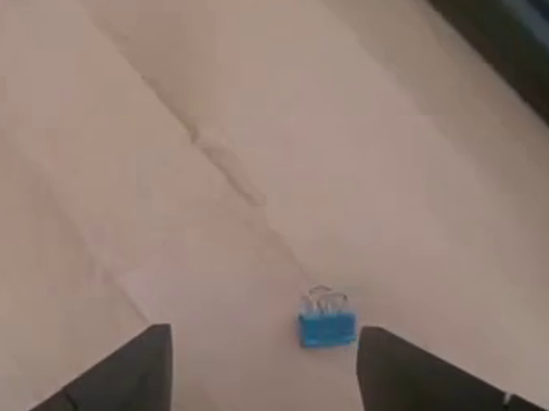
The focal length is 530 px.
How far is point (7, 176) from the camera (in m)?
0.160
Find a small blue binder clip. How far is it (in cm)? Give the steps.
Pixel: (328, 325)
Edges: (328, 288), (328, 346)
Span in pixels = 346 − 288 = 58 px
Physical span ≈ 1.8 cm
Depth = focal length × physical span / span in pixels = 530 × 1.8 / 58 = 16.4 cm
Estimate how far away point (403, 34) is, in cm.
18.1
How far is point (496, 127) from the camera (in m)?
0.176
